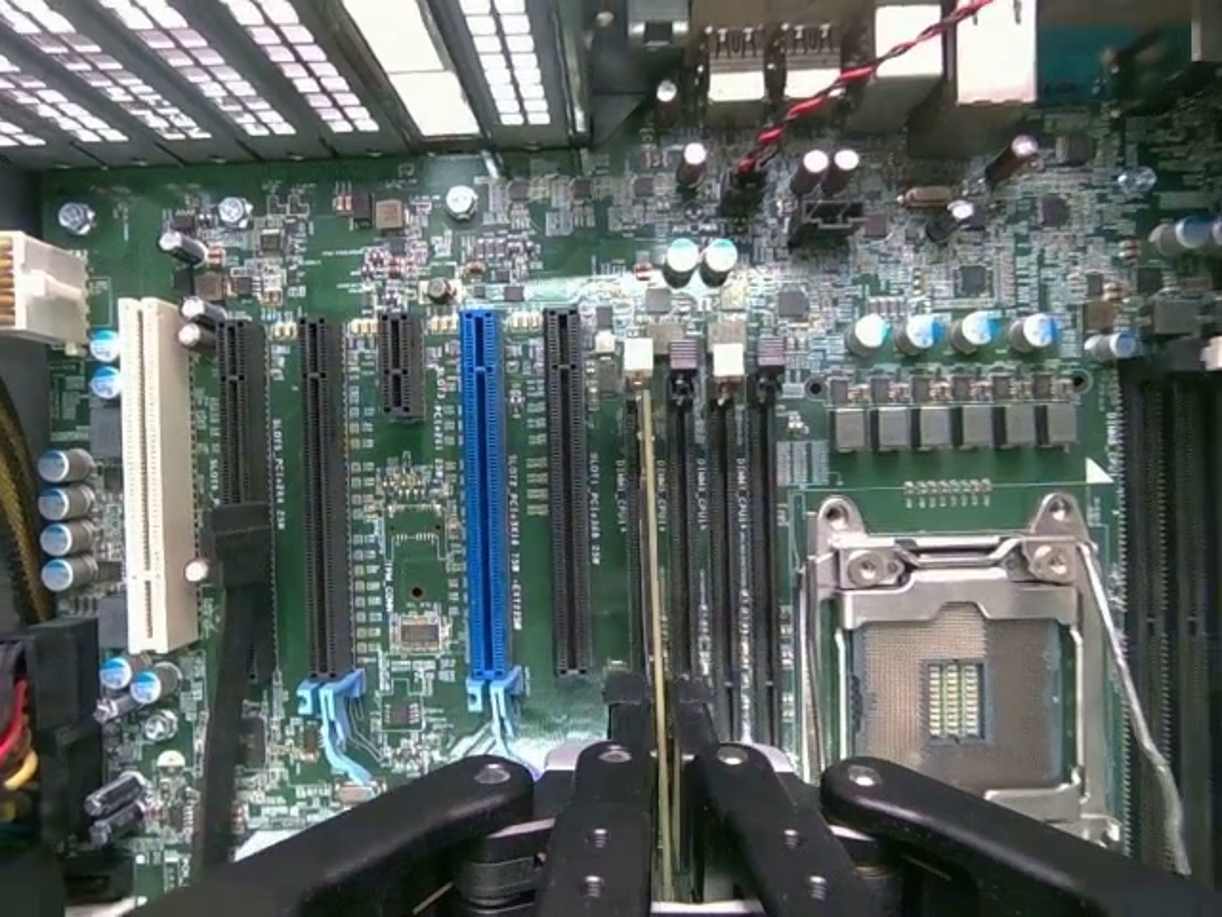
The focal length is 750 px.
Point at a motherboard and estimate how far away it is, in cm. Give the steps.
Position in the image: (569, 421)
Opposite edges: (62, 523), (1122, 467)
Apparent span = sqrt((1122 - 62)**2 + (523 - 467)**2) = 1061 px
Real span ~ 27.0 cm
Distance from the camera = focal length * real span / apparent span = 750 * 27.0 / 1061 = 19.1 cm
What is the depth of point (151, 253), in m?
0.194
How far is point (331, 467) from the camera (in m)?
0.191
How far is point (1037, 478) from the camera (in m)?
0.190
